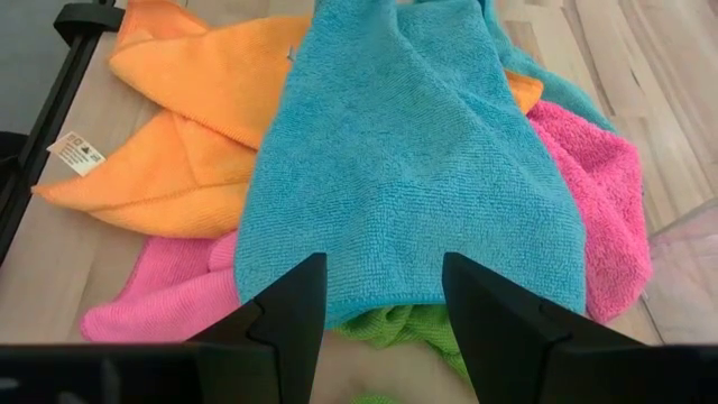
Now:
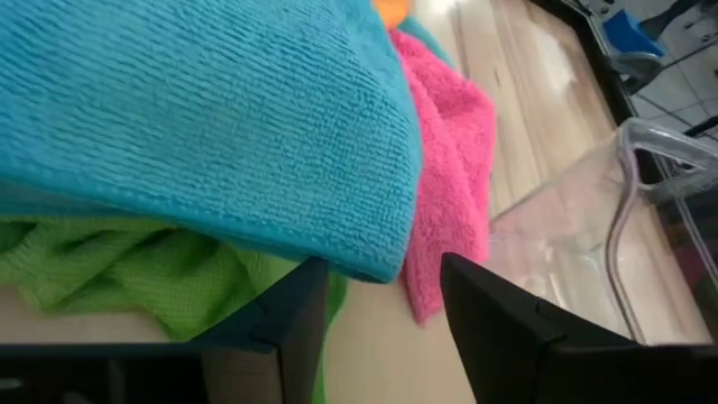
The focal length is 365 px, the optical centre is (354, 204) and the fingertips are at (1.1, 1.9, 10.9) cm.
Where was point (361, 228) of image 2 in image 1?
[557, 294]
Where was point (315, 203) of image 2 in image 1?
[526, 282]
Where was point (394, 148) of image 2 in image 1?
[567, 239]
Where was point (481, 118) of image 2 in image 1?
[625, 162]
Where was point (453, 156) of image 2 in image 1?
[606, 204]
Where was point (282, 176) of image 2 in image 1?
[503, 269]
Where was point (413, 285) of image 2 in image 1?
[588, 300]
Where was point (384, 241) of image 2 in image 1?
[572, 299]
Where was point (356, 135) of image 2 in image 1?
[542, 236]
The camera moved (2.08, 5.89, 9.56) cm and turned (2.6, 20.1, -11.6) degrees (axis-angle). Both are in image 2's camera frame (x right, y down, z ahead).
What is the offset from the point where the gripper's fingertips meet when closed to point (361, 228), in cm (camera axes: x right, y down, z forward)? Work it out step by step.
Same point in image 1: (557, 294)
Lens distortion: small
With the camera's turn undone = (557, 294) rotated by (-2.6, -20.1, 11.6) degrees = (393, 324)
Disparity in y = 324 − 228 = 96 px
Pixels from centre = 324 − 204 = 120 px
Depth = (focal length × move down − pixels from centre × move ahead) ÷ disparity = (365 × 5.89 − 120 × 9.56) ÷ 96 = (2149.85 − 1147.2) ÷ 96 = 1002.65 ÷ 96 = 10.4 cm
Right of the camera = (x − centre x) × depth ÷ focal length = (361 − 354) × 10.4 ÷ 365 = 0.2 cm
Down from the camera = (y − centre y) × depth ÷ focal length = (228 − 204) × 10.4 ÷ 365 = 0.7 cm
Offset = (right, down, depth) − fingertips = (0.2, 0.7, 10.4) − (1.1, 1.9, 10.9) = (-0.9, -1.2, -0.5) cm
If I closed now, would that point be between the fingertips? maybe
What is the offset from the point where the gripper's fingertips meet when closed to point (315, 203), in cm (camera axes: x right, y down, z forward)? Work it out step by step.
Same point in image 1: (526, 282)
Lens distortion: small
With the camera's turn undone = (526, 282) rotated by (-2.6, -20.1, 11.6) degrees = (370, 310)
Disparity in y = 310 − 203 = 107 px
Pixels from centre = 310 − 204 = 106 px
Depth = (focal length × move down − pixels from centre × move ahead) ÷ disparity = (365 × 5.89 − 106 × 9.56) ÷ 107 = (2149.85 − 1013.36) ÷ 107 = 1136.49 ÷ 107 = 10.6 cm
Right of the camera = (x − centre x) × depth ÷ focal length = (315 − 354) × 10.6 ÷ 365 = -1.1 cm
Down from the camera = (y − centre y) × depth ÷ focal length = (203 − 204) × 10.6 ÷ 365 = 0.0 cm
Offset = (right, down, depth) − fingertips = (-1.1, 0.0, 10.6) − (1.1, 1.9, 10.9) = (-2.2, -1.9, -0.3) cm
If I closed now, would that point be between the fingertips? no
